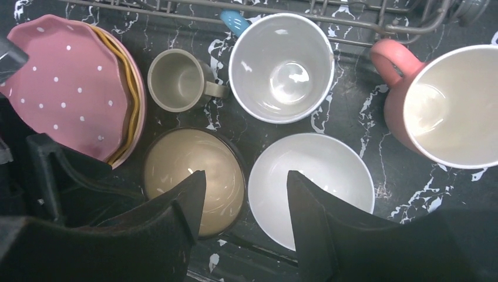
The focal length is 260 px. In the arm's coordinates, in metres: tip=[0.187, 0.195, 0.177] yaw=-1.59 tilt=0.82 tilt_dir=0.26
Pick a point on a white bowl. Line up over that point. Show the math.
White bowl: at (313, 154)
Going straight down, the gripper lands at: (269, 152)
Gap right in the picture ≈ 0.042 m
Gap up in the picture ≈ -0.001 m
Picture right, in the arm's axes = (cos(yaw), sin(yaw)) = (cos(-1.59), sin(-1.59)) = (-0.019, -1.000)
Picture up, in the arm's axes = (-sin(yaw), cos(yaw)) = (1.000, -0.019)
Move = gap right · picture right + gap up · picture up = 0.042 · (-0.019, -1.000) + (-0.001) · (1.000, -0.019) = (-0.002, -0.042) m
New position = tip + move = (0.187, 0.195) + (-0.002, -0.042) = (0.185, 0.153) m
Distance to move = √((-0.002)² + (-0.042)²) = 0.042 m
Lined up before the move (within 0.02 m)? 0.042 ≥ 0.02, so no
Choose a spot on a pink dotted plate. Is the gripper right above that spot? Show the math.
Pink dotted plate: at (68, 94)
Going straight down, the gripper lands at: (269, 152)
Gap right in the picture ≈ -0.255 m
Gap up in the picture ≈ 0.063 m
Picture right, in the arm's axes = (cos(yaw), sin(yaw)) = (cos(-1.59), sin(-1.59)) = (-0.019, -1.000)
Picture up, in the arm's axes = (-sin(yaw), cos(yaw)) = (1.000, -0.019)
Move = gap right · picture right + gap up · picture up = -0.255 · (-0.019, -1.000) + 0.063 · (1.000, -0.019) = (0.068, 0.254) m
New position = tip + move = (0.187, 0.195) + (0.068, 0.254) = (0.255, 0.449) m
Distance to move = √(0.068² + 0.254²) = 0.263 m
Lined up (within 0.02 m)? 0.263 ≥ 0.02, so no
